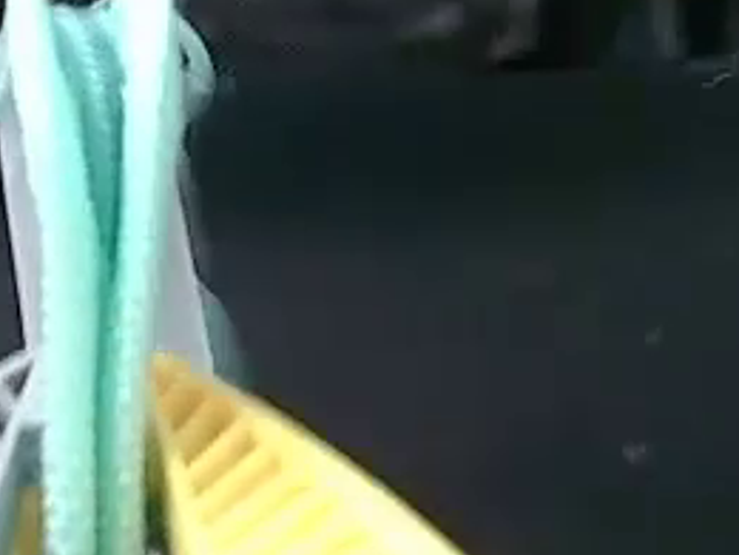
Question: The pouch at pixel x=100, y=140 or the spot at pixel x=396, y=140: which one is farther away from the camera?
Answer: spot at pixel x=396, y=140

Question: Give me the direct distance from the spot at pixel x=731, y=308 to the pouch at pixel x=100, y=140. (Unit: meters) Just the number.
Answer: 0.283

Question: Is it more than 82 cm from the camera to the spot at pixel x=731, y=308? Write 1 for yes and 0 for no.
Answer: 0

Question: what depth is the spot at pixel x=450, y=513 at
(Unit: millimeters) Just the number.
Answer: 327

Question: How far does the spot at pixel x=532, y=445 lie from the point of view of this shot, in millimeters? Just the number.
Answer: 341

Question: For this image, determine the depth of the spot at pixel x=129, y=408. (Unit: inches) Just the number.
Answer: 4.3

